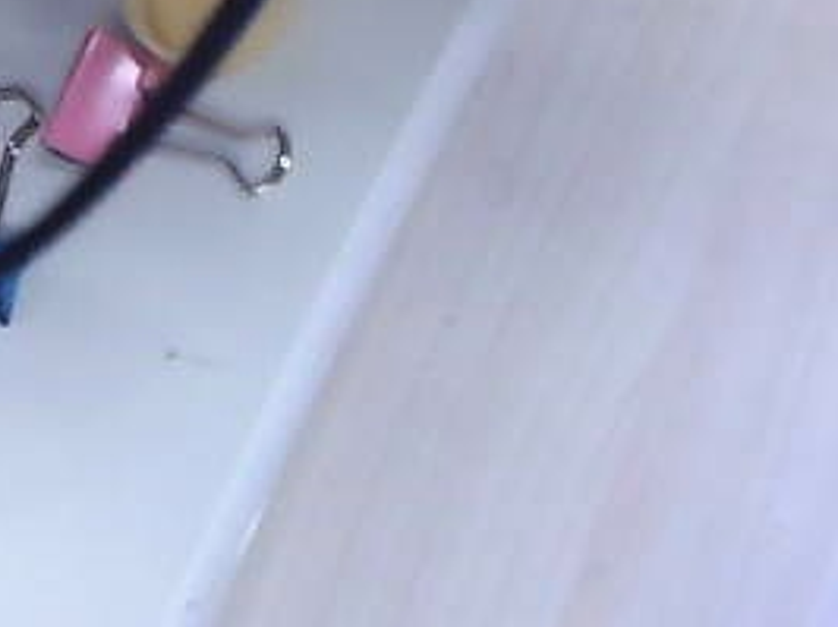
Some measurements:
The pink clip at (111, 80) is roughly 1.5 centimetres across.
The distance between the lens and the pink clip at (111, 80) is 28.6 centimetres.
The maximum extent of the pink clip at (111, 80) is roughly 2.6 centimetres.
